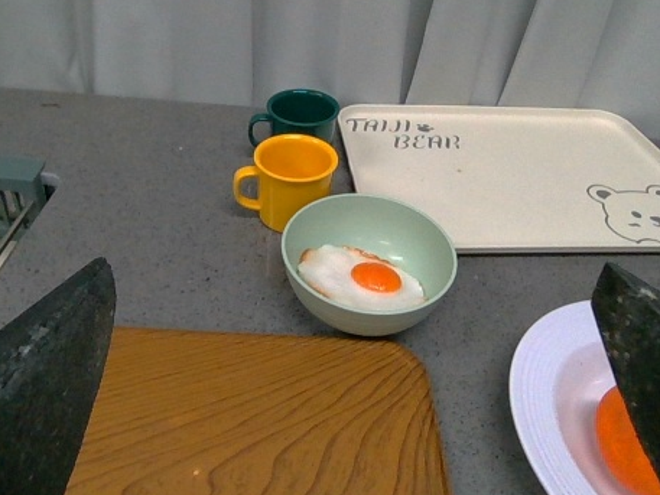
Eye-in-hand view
Do I correct left or right to get aligned with the green bowl @ <384, 227>?
[A] left
[B] right
B
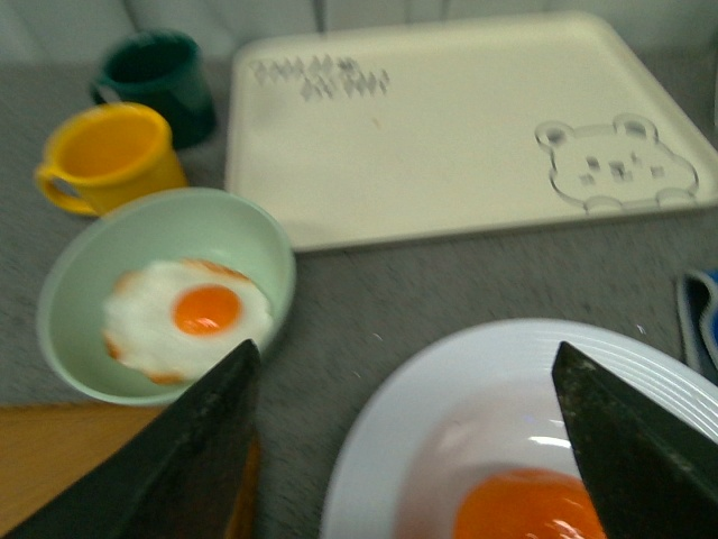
Do I correct left or right to get aligned with the white plate @ <467, 410>?
[A] right
[B] left
A
